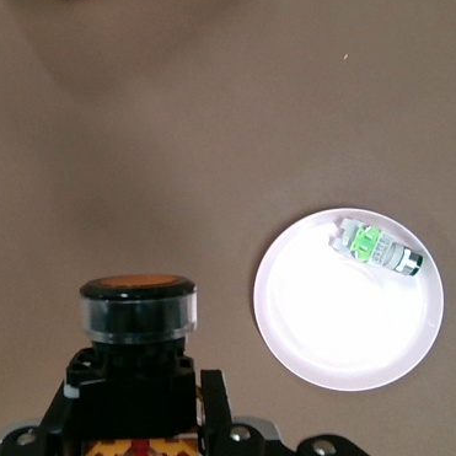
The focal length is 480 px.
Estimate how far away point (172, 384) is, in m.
0.132
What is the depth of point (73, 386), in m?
0.140
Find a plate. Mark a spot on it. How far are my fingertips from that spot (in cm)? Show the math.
Where the fingertips would meet: pixel (143, 395), depth ≈ 16.4 cm
Plate: pixel (348, 323), depth ≈ 48.8 cm
Forward = object depth − fingertip depth = 48.8 − 16.4 = 32.4 cm
Right of the fingertips ≈ 18.9 cm
Down from the fingertips ≈ 4.5 cm
Straight-line distance = √(forward² + right² + down²) = √(32.4² + 18.9² + 4.5²) = 37.8 cm
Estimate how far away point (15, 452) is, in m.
0.110
